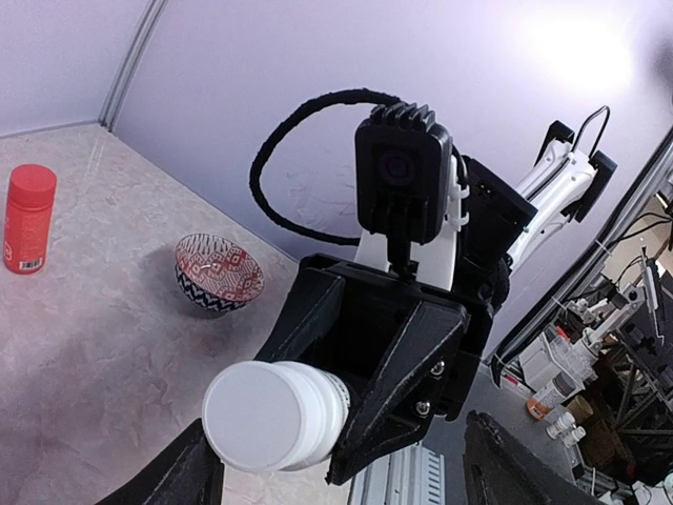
**Question:** Checking: how far is the patterned bowl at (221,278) from my camera right now? Give it in centimeters. No need to be exact. Number only.
**Answer:** 48

**Question:** In the tool frame, what is the left/right and up/down move toward the red bottle? Give it in centimeters. No need to be exact. Number only. Count left and down as positive.
**Answer:** 28, -2

**Question:** Tell me whether the jaws would still fall short of the red bottle once pushed 30 cm along their axis. Reply YES or NO.
**Answer:** NO

